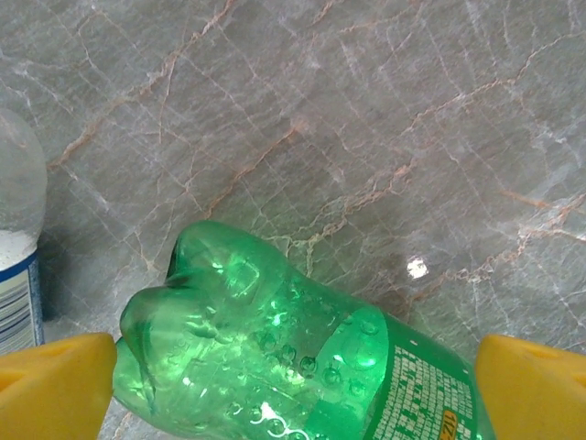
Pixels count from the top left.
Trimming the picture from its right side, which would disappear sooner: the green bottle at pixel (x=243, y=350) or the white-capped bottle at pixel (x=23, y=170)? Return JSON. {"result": "the green bottle"}
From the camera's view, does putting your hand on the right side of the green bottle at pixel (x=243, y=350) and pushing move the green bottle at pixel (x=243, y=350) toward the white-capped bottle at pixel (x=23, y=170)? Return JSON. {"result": "yes"}
